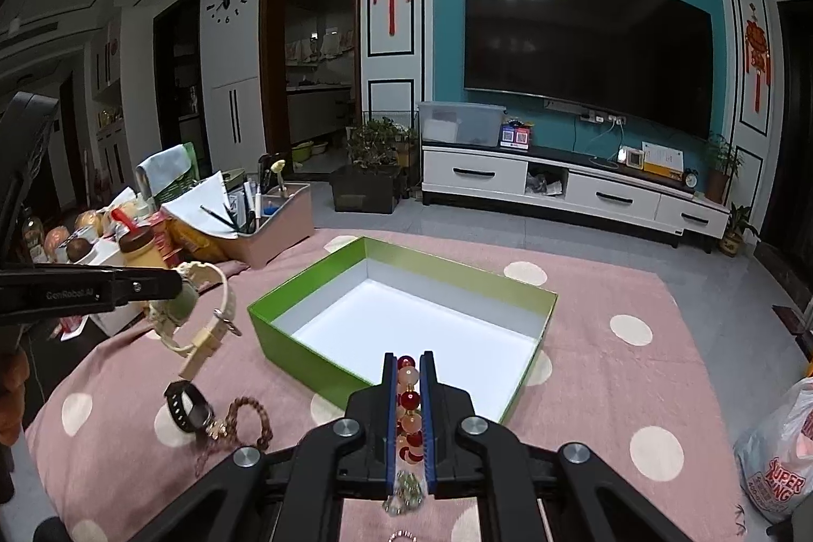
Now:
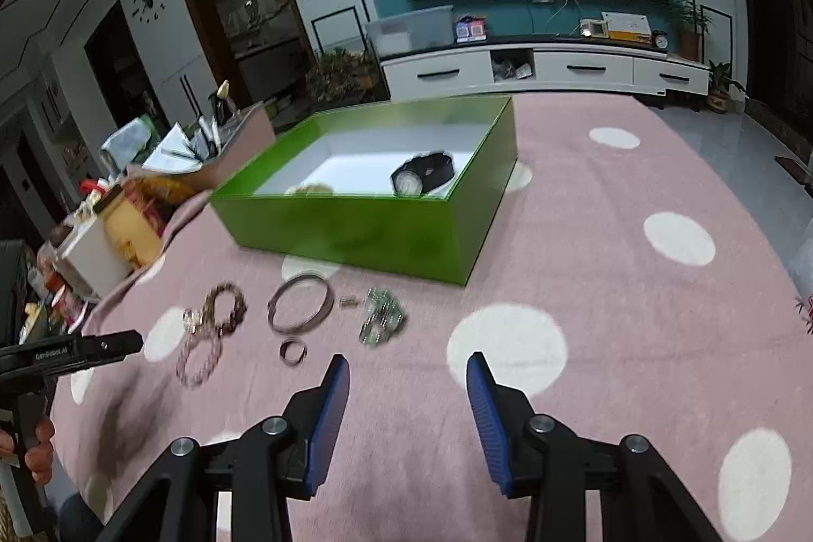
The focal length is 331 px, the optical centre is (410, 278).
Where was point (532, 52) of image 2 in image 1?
[567, 172]
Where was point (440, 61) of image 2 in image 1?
[479, 161]
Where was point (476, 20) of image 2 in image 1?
[523, 127]
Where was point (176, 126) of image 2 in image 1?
[218, 175]
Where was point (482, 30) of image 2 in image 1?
[526, 138]
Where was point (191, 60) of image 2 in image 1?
[245, 79]
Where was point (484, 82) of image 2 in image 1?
[515, 192]
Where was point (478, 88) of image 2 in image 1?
[508, 196]
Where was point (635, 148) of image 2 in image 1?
[646, 346]
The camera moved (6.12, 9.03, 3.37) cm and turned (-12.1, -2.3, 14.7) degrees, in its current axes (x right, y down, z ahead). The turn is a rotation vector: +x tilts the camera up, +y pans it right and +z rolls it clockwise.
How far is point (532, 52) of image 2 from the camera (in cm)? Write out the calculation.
In image 1: (567, 172)
Lens distortion: too large to triangulate
Depth: about 136.4 cm
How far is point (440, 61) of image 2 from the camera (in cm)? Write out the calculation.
In image 1: (479, 161)
Lens distortion: too large to triangulate
Depth: about 149.4 cm
